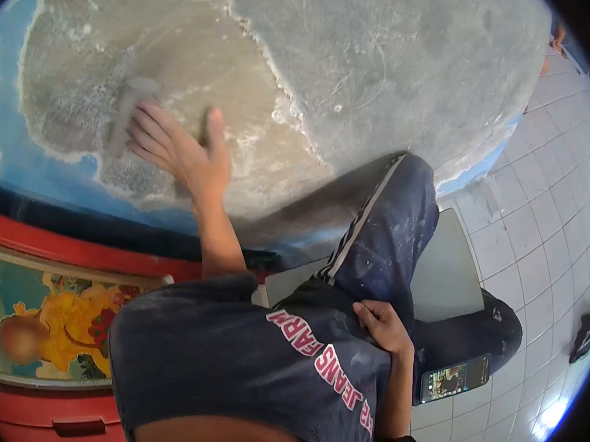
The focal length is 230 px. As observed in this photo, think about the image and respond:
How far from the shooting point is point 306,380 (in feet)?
0.640

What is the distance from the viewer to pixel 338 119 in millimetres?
322

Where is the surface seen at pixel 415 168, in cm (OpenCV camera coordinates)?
(24.8, -10.7, 40.8)

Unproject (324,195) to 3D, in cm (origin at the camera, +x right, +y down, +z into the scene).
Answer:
(7.5, -6.7, 58.1)

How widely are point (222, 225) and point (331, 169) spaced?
0.259m

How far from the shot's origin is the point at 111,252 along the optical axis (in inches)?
15.27

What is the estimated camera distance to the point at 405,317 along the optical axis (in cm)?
38.6

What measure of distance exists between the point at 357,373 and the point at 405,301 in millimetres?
186

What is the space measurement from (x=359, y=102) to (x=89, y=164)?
41.9 cm

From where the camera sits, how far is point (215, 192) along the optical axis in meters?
0.289

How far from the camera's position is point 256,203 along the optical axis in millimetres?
523

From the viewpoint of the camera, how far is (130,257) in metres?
0.390

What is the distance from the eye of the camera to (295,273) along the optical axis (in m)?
0.649

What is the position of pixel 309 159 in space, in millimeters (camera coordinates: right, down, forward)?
(29, -114, 410)

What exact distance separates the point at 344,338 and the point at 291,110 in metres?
0.326

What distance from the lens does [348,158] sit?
44.2 centimetres
